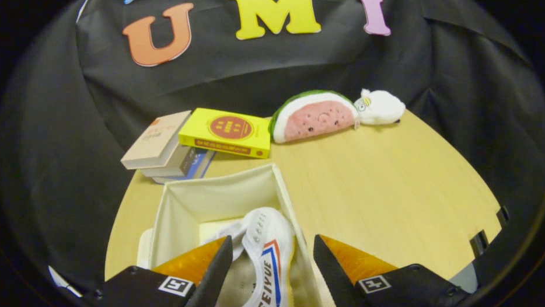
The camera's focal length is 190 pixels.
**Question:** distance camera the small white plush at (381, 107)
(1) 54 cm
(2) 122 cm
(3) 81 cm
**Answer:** (1)

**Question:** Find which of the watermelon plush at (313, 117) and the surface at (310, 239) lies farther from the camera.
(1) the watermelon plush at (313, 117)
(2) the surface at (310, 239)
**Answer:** (1)

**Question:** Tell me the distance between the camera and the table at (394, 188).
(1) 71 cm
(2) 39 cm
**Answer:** (2)

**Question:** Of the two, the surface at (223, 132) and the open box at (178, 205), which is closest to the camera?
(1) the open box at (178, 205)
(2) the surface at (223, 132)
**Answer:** (1)

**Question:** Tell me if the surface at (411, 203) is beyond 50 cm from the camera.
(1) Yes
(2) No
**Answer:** (2)

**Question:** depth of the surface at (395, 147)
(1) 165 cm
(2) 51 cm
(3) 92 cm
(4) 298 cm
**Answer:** (2)

